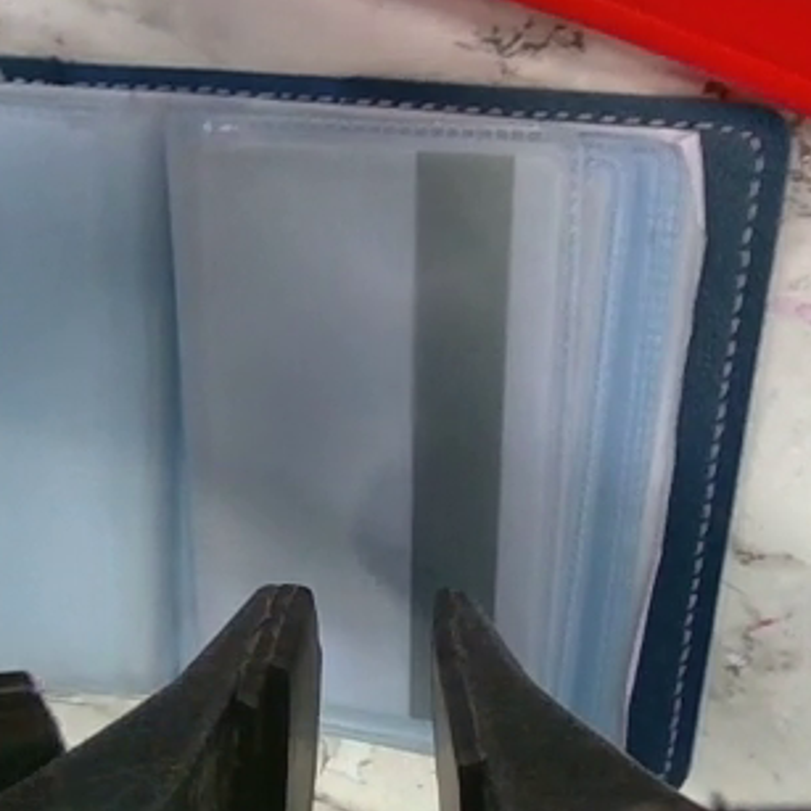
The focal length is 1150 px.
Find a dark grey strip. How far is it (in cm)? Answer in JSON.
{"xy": [463, 223], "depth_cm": 15.0}
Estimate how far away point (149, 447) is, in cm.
17.7
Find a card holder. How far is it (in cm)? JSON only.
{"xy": [323, 331], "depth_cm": 16.0}
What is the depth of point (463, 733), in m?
0.09
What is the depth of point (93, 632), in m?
0.19
